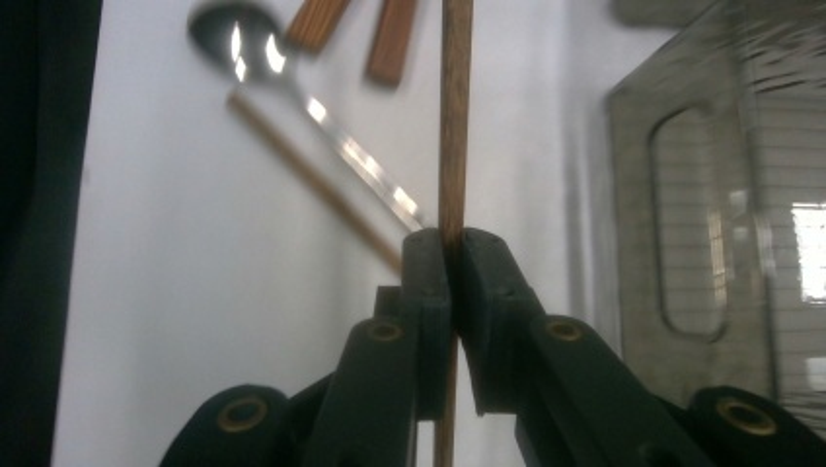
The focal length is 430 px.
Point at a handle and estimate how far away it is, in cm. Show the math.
Location: (388, 53)
Endpoints: (374, 36), (406, 44)
Size in the image = √((406 − 374)² + (44 − 36)²) = 33 px
Physical size ≈ 1.5 cm
Distance from the camera = focal length × physical size / size in the image = 430 × 1.5 / 33 = 19.5 cm
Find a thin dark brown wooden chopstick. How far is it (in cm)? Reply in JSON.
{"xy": [456, 111], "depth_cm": 9.3}
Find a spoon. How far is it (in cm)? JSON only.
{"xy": [232, 30], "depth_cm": 19.2}
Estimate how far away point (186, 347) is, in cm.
17.5
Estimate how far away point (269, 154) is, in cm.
18.8
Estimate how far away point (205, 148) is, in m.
0.185
